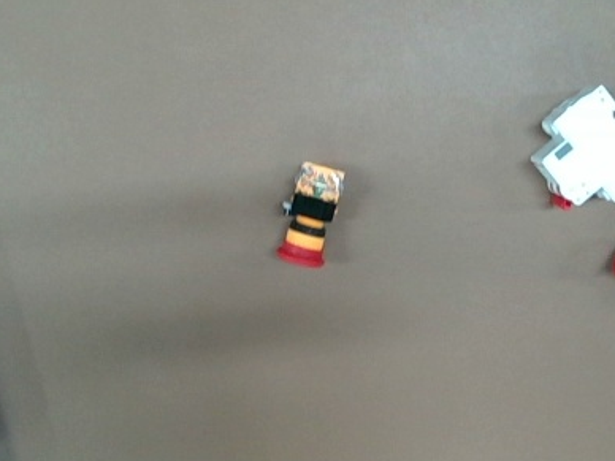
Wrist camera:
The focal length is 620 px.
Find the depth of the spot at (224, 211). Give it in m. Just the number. 0.496
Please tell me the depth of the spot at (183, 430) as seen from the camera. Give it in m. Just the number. 0.536
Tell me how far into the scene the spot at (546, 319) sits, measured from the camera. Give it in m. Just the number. 0.488
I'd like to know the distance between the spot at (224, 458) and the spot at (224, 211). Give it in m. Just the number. 0.220
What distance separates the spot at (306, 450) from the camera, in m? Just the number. 0.529
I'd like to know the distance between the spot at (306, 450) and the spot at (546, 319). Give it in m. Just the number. 0.235
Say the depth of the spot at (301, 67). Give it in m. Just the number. 0.471
